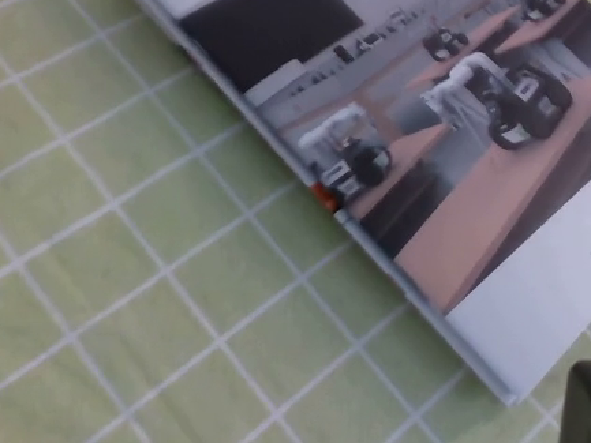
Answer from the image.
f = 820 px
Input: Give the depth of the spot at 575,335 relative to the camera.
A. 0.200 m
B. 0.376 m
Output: B
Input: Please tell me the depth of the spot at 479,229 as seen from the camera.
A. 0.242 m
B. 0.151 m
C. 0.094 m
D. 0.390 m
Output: D
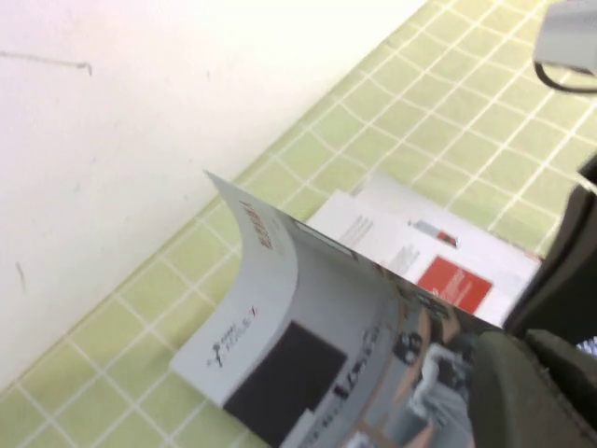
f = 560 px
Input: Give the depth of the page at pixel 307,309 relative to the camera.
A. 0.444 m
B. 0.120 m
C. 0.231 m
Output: A
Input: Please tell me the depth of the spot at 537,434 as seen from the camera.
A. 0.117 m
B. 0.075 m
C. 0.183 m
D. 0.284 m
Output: B
